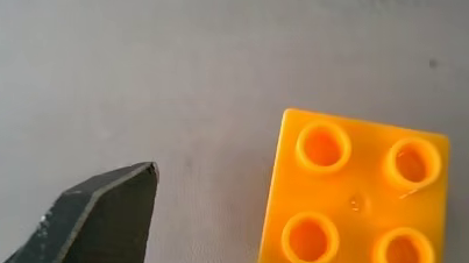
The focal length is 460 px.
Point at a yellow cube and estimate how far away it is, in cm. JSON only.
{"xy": [354, 228], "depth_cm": 9.2}
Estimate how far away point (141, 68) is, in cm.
12.9
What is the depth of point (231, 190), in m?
0.118
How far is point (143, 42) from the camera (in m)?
0.131
